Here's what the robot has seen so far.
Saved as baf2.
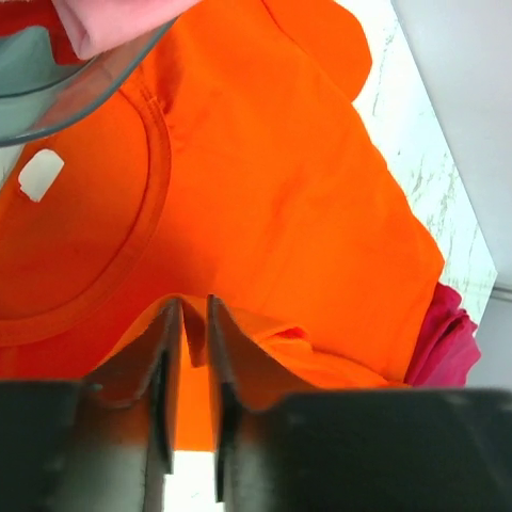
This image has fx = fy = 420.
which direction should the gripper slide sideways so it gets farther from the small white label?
right
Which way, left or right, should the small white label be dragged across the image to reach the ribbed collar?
right
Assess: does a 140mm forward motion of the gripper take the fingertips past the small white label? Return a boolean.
true
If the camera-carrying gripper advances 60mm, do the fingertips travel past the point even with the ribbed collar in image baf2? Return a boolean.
false
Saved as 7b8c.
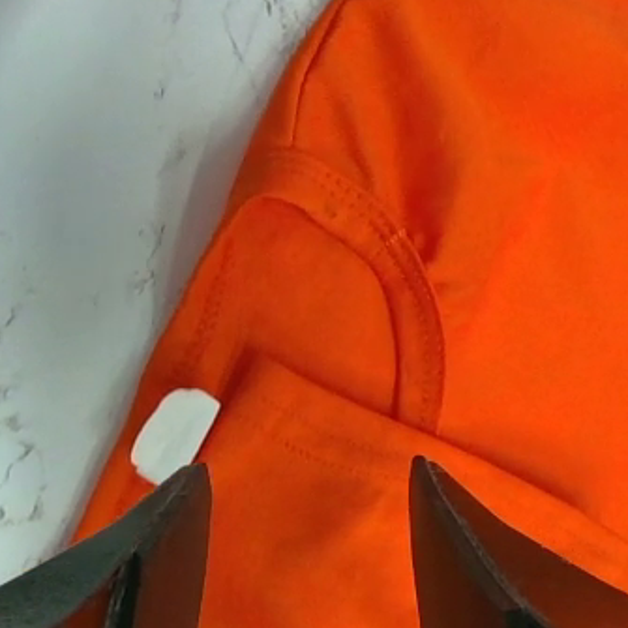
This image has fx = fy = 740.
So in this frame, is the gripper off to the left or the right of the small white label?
right
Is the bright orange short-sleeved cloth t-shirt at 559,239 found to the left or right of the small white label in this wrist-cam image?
right
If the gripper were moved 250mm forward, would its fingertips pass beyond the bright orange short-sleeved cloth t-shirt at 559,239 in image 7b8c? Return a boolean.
true
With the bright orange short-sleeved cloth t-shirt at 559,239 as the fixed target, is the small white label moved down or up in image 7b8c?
up
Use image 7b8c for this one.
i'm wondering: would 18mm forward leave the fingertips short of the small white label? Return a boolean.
true
